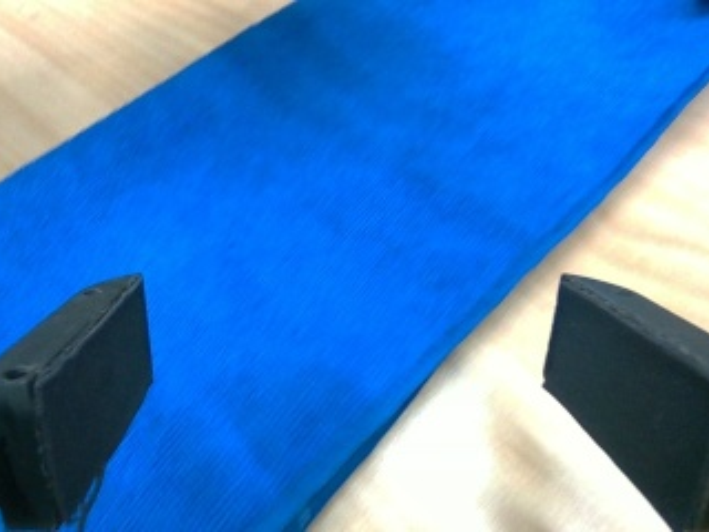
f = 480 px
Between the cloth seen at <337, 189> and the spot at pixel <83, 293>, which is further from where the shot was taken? the cloth seen at <337, 189>
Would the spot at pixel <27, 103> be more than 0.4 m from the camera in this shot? no
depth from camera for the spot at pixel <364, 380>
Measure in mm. 128 mm
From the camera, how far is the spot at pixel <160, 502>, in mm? 113 mm
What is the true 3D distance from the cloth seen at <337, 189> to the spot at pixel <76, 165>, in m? 0.102 m
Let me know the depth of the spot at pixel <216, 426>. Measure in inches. 4.8 in
